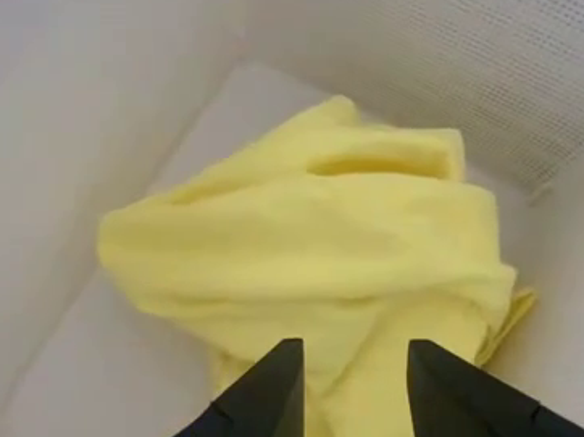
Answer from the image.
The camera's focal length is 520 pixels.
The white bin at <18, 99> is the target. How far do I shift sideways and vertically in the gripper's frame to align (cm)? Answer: left: 13.6; up: 4.9
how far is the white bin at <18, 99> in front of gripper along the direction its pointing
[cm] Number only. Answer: 13.8
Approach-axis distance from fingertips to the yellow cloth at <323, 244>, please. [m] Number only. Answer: 0.146
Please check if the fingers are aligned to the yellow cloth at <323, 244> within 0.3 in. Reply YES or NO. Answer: NO.
